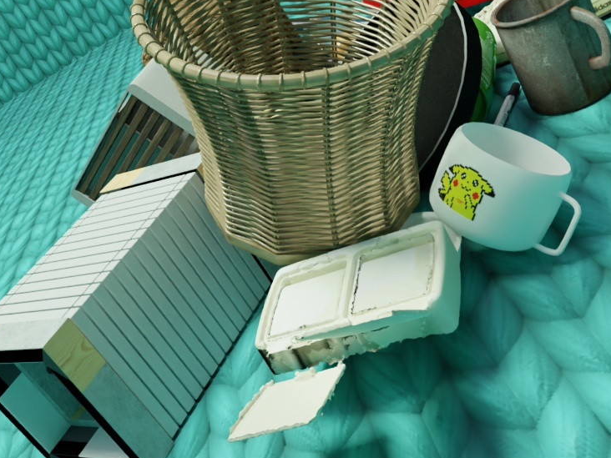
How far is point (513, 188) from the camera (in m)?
0.54
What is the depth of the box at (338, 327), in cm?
50.9
